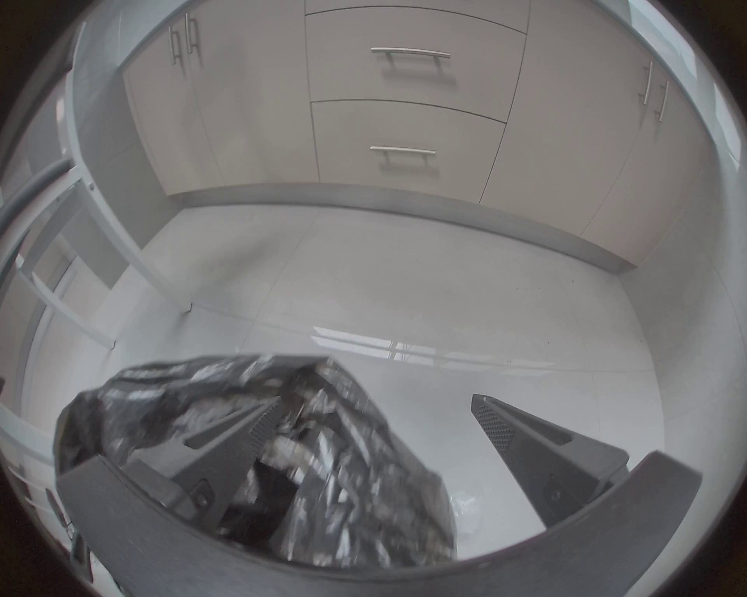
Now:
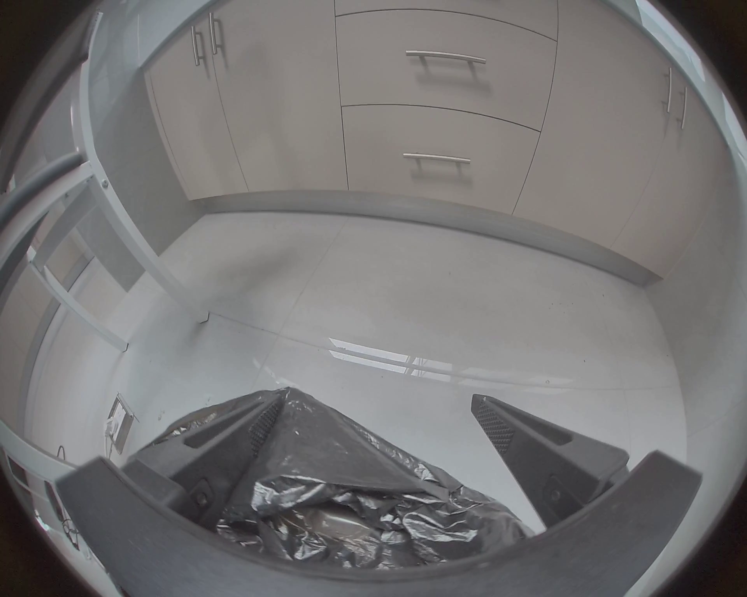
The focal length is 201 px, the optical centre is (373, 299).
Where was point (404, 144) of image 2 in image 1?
[372, 138]
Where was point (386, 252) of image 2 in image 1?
[356, 241]
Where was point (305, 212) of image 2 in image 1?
[281, 204]
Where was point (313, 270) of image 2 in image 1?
[287, 260]
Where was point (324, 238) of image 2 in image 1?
[298, 229]
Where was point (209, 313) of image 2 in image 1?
[191, 305]
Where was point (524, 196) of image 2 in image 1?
[489, 186]
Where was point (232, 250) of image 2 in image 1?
[210, 243]
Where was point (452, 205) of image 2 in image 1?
[420, 195]
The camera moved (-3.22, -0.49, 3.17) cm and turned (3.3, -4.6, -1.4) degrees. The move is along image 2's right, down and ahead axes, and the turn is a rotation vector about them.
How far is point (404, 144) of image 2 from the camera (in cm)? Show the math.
In image 1: (372, 138)
Lens distortion: too large to triangulate
Depth ≈ 39.6 cm
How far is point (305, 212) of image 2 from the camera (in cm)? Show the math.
In image 1: (281, 204)
Lens distortion: too large to triangulate
Depth ≈ 67.6 cm
